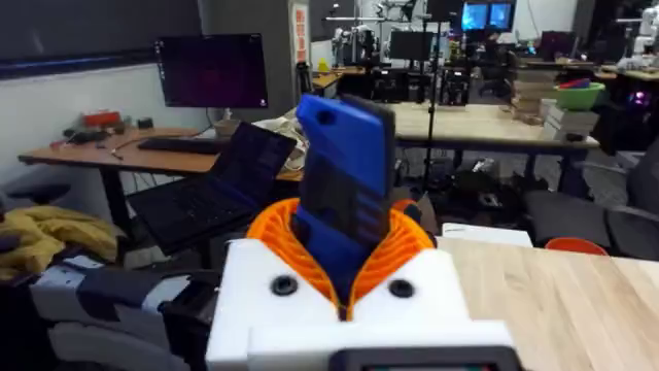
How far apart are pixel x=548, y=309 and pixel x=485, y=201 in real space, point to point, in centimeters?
Approx. 195.5 centimeters.
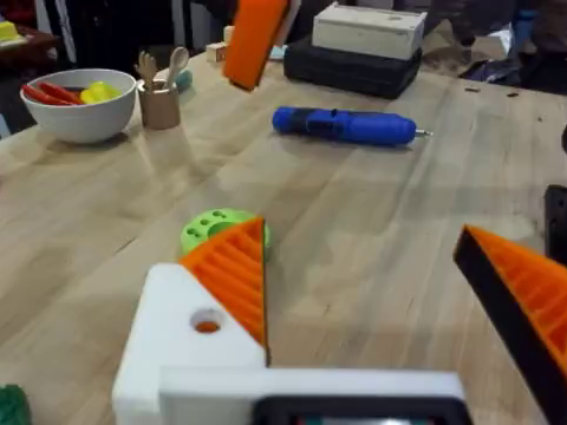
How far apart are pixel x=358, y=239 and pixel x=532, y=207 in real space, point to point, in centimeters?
Approx. 22.9 centimeters.
